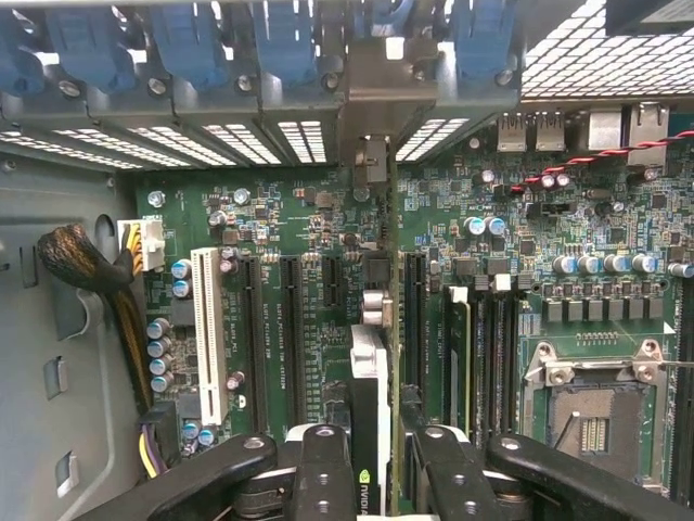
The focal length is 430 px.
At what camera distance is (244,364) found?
218 mm

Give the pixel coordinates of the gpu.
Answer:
(369, 375)

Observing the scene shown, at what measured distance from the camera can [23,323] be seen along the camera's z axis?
0.143 m

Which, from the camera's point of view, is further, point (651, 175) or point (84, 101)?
point (651, 175)

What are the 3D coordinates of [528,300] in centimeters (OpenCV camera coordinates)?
(9.3, 1.7, 21.7)

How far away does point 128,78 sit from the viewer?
94mm

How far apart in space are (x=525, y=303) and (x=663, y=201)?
0.086 meters

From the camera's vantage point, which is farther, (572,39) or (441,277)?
(441,277)

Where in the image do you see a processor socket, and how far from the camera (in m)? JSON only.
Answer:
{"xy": [587, 418], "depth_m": 0.223}

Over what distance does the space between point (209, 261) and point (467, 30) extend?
15.1 cm

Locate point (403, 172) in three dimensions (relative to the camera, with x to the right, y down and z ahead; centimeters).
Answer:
(2.8, -4.6, 20.9)

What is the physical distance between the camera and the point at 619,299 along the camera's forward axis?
0.708 ft

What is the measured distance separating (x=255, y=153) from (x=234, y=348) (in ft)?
0.337

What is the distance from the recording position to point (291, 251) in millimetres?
213

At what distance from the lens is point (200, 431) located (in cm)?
21.6

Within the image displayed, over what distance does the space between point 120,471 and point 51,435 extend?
0.056m

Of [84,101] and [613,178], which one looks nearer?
[84,101]

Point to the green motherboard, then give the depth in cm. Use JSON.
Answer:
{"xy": [304, 217], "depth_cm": 21.1}

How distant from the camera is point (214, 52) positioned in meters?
0.087

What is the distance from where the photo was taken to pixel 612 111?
18.1 cm
